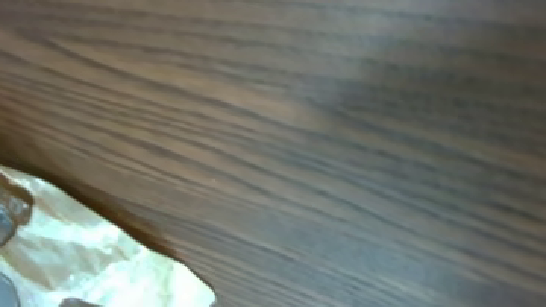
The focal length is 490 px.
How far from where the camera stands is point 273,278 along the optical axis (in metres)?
0.23

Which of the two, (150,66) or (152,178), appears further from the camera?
(152,178)

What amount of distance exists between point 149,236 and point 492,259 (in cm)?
15.8

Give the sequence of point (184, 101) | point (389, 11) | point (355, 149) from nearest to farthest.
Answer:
point (389, 11) → point (355, 149) → point (184, 101)

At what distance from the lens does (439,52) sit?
16.7 centimetres

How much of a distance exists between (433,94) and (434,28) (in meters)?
0.02

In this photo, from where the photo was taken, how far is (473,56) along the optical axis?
164 mm

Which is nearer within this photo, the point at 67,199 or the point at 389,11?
the point at 389,11

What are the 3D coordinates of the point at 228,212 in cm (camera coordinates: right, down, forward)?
(-2.0, 2.7, 22.3)

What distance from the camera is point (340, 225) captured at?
0.20m

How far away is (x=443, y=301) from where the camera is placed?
0.20 m

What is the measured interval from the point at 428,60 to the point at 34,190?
19.7 centimetres

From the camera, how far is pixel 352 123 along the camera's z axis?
7.37 inches

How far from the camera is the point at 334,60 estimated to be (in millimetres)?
181

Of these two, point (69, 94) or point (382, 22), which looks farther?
point (69, 94)

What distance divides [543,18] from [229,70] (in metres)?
0.11

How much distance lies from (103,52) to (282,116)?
3.40 inches

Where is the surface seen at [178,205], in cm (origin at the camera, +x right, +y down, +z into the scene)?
(-4.5, 2.5, 23.3)

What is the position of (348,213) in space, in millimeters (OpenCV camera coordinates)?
(31, 25, 201)

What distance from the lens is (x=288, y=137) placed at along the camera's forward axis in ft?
0.65

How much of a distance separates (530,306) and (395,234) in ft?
0.19

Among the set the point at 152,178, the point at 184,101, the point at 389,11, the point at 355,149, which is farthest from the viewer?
the point at 152,178

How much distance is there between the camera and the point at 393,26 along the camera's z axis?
170mm
